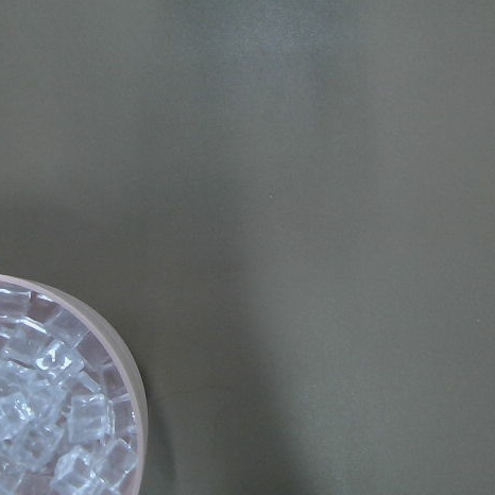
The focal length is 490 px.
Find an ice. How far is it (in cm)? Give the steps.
Location: (88, 415)
Opposite edges: (87, 395), (87, 442)
Apparent size = 442 - 395 = 47 px
Physical size ~ 3.0 cm
Depth = focal length * physical size / apparent size = 490 * 3.0 / 47 = 31.3 cm
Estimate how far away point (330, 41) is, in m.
0.366
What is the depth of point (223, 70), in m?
0.372
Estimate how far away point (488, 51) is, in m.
0.356
